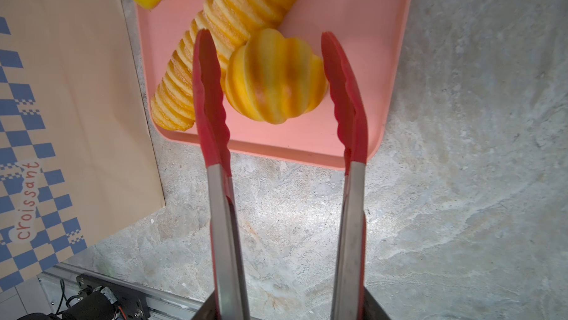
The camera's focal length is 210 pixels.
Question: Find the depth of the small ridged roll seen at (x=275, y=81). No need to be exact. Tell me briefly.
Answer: About 162mm.

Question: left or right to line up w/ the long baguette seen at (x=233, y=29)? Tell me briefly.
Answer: From what I can see, left.

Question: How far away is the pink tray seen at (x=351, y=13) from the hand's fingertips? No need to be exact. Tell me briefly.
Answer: Around 196mm to the pink tray seen at (x=351, y=13).

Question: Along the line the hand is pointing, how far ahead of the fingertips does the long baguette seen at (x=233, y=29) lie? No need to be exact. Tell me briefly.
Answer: Something like 150mm.

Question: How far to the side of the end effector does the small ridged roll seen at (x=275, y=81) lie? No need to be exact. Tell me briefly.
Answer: 13mm left, approximately.

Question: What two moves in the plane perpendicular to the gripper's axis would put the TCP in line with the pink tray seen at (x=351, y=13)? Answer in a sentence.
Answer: The gripper should go 48mm right and 120mm up.

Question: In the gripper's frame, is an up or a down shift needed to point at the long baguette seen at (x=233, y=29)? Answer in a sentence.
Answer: Move the gripper up.

